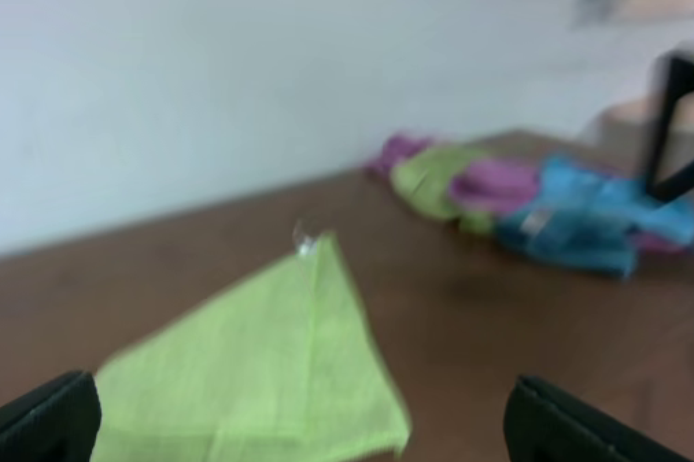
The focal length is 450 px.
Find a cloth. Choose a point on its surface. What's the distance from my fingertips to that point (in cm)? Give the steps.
Where the fingertips would meet: at (293, 397), depth ≈ 9.5 cm
Cloth: at (494, 185), depth ≈ 61.4 cm
Forward = object depth - fingertip depth = 61.4 - 9.5 = 51.9 cm
Right of the fingertips ≈ 27.3 cm
Down from the fingertips ≈ -10.8 cm
Straight-line distance = √(forward² + right² + down²) = √(51.9² + 27.3² + (-10.8)²) = 59.6 cm
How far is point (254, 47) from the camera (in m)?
0.634
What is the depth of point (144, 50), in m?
0.566
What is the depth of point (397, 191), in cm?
72.4
